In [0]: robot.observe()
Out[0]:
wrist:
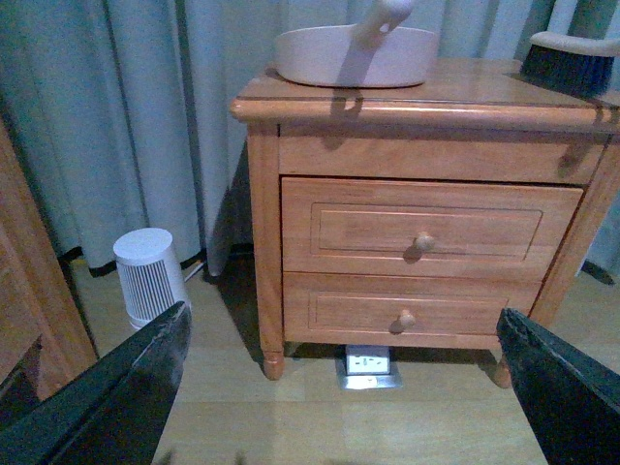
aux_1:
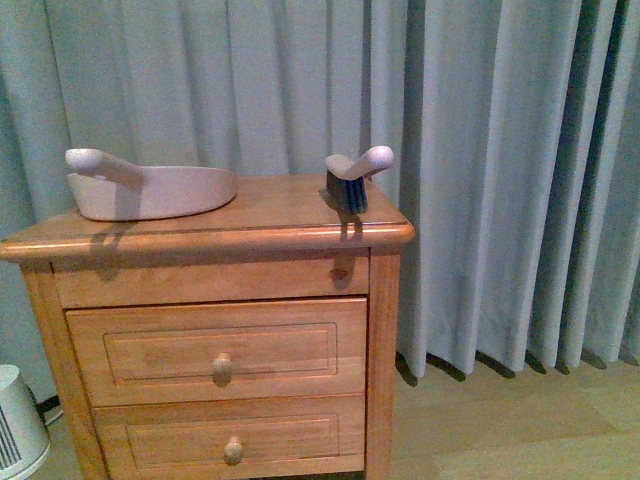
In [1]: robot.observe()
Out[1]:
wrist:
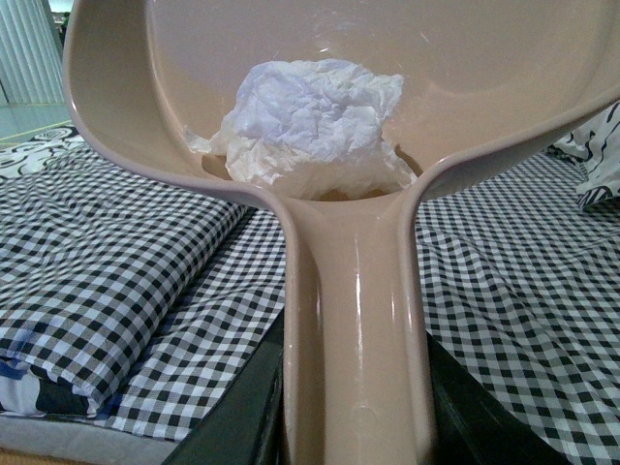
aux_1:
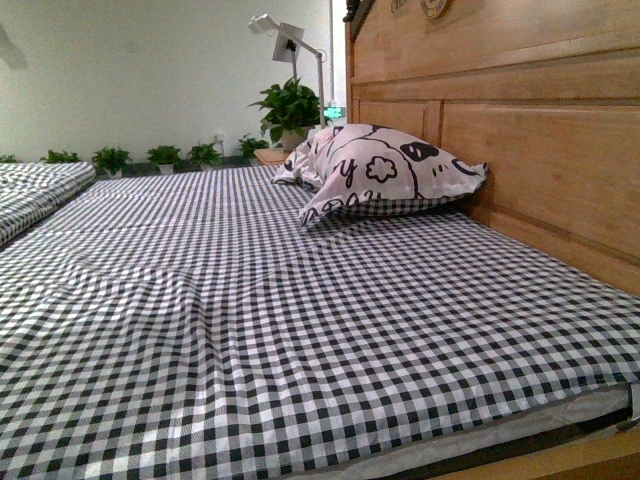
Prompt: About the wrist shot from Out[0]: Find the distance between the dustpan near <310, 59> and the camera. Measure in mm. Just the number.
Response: 456

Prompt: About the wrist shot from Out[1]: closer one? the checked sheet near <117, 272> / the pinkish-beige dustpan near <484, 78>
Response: pinkish-beige dustpan

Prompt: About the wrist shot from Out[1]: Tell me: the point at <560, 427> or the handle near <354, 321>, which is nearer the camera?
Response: handle near <354, 321>

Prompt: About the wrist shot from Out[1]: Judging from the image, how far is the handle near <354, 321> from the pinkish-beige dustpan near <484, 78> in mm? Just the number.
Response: 134

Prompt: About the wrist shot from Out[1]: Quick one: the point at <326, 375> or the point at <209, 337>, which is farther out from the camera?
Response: point at <209, 337>

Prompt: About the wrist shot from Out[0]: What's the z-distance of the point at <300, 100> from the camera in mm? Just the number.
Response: 417

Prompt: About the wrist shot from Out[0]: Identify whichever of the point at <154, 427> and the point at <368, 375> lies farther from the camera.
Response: point at <368, 375>

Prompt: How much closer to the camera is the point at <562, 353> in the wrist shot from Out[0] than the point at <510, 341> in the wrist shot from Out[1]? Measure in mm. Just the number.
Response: 362

